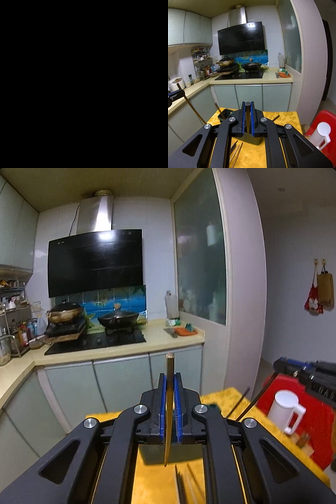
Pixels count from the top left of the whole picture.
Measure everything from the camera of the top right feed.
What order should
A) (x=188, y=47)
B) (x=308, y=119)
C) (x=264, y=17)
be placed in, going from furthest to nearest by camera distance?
1. (x=264, y=17)
2. (x=188, y=47)
3. (x=308, y=119)

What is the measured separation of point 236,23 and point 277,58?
1.006 metres

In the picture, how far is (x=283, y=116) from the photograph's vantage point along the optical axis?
50.6 cm

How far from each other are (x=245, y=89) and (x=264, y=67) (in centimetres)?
64.7

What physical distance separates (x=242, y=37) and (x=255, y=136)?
141.2cm

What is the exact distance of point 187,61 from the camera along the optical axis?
3.263 feet

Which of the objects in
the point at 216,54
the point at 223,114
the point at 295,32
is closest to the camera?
the point at 223,114

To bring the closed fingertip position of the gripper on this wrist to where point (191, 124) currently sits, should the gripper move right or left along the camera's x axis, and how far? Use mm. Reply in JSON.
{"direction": "left", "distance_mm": 746}

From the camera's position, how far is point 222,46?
4.232ft

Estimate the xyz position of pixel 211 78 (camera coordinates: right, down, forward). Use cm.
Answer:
(-76.3, -11.2, 134.4)

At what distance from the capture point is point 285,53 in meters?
1.205

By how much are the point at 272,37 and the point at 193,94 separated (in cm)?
152.7

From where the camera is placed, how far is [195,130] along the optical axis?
724 millimetres

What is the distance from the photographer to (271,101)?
1051mm

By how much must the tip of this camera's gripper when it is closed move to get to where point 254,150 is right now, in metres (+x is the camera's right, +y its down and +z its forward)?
(0.026, 0.297, 0.173)

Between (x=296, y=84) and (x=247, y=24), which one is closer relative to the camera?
(x=296, y=84)

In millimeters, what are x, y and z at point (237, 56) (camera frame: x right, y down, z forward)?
(-282, -527, 1460)

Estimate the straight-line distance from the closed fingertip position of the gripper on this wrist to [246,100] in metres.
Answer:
1.000

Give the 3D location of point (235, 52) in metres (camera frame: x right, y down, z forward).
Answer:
(-0.288, -0.559, 1.307)

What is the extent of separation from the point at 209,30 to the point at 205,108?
154.5cm

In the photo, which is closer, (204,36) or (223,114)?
(223,114)

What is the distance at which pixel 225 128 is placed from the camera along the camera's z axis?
0.061 meters

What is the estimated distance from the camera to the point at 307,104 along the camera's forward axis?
681 millimetres

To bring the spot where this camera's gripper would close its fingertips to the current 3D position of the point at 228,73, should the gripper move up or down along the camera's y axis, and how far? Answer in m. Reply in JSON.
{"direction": "up", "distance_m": 0.185}

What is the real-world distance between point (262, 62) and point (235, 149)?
1.372 metres

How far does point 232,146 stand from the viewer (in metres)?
0.325
